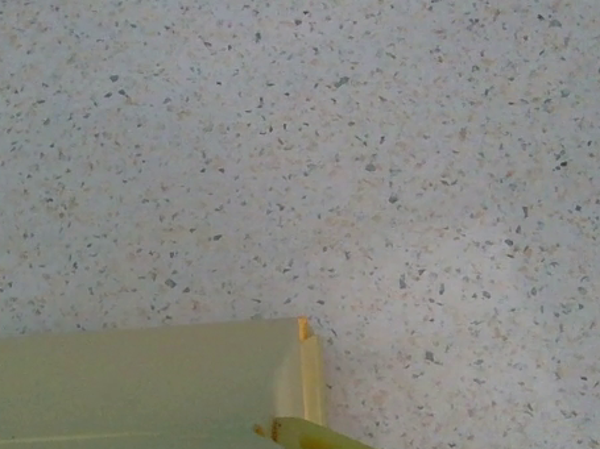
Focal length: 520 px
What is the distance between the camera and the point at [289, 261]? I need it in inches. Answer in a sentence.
Relative to the camera, the point at [289, 261] sits at a depth of 8.7 in.
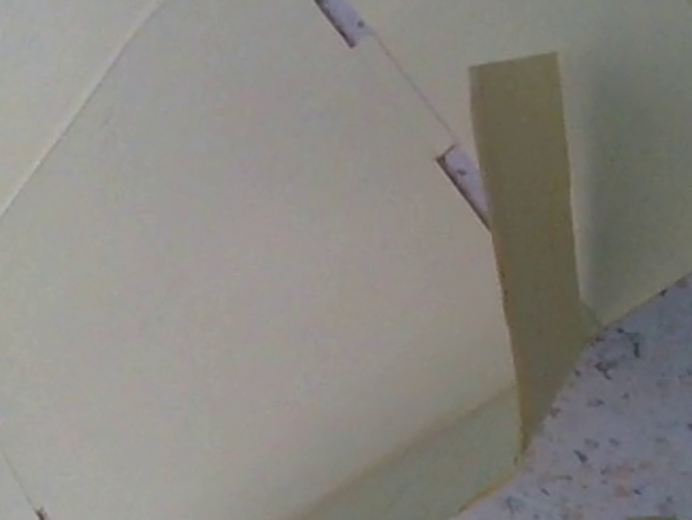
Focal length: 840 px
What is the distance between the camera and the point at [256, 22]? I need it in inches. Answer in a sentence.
Relative to the camera, the point at [256, 22] sits at a depth of 6.2 in.
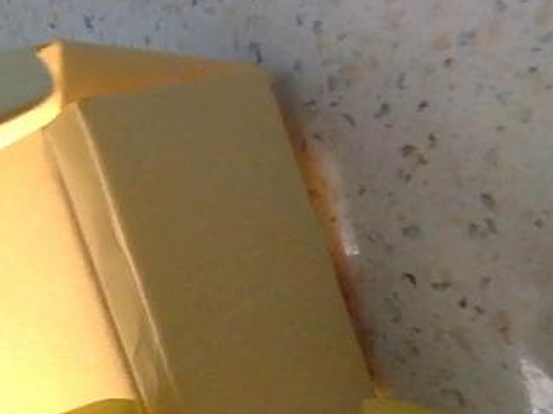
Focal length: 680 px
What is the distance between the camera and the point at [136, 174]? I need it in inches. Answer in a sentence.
Relative to the camera, the point at [136, 174] sits at a depth of 3.7 in.
